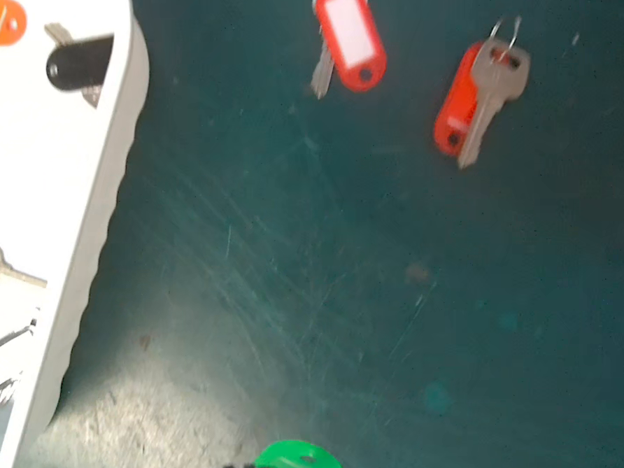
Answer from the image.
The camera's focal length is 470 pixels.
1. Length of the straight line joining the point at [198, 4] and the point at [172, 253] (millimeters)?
Close to 113mm.
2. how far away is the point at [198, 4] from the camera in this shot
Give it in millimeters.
Depth: 225mm.
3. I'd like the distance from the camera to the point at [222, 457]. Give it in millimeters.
226mm from the camera.
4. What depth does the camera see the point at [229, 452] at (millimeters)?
It's about 226mm away.
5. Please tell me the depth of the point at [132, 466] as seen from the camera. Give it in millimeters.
Its depth is about 222mm.
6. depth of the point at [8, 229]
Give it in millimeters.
215mm, roughly.
